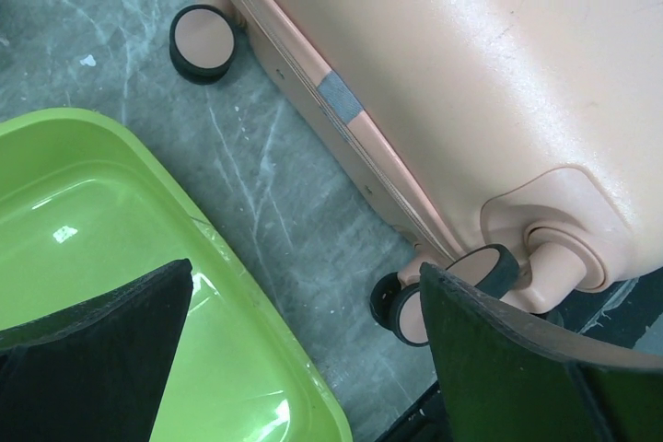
[request] Measuring distance in pixels from the image's bottom edge, which of the wheel near (202, 41) or the luggage near (503, 114) is closer?
(a) the wheel
(b) the luggage
[reply] b
[request] At a constant speed, which of the luggage near (503, 114) or the wheel near (202, 41) would the camera reach sooner if heading straight for it?
(a) the wheel
(b) the luggage
[reply] b
[request] Sweeping a vertical line from the image's left edge toward its right, would it reach the wheel near (202, 41) before the luggage near (503, 114)?
(a) no
(b) yes
[reply] b
[request] Packing a shelf left to right in the order shown in the photo, does the luggage near (503, 114) go in before or after the wheel near (202, 41)?
(a) before
(b) after
[reply] b
[request] Sorting the wheel near (202, 41) and the luggage near (503, 114) by pixel row counted from the top, smallest first, which ends up first in the list: the luggage near (503, 114) or the wheel near (202, 41)?
(a) the wheel
(b) the luggage
[reply] a
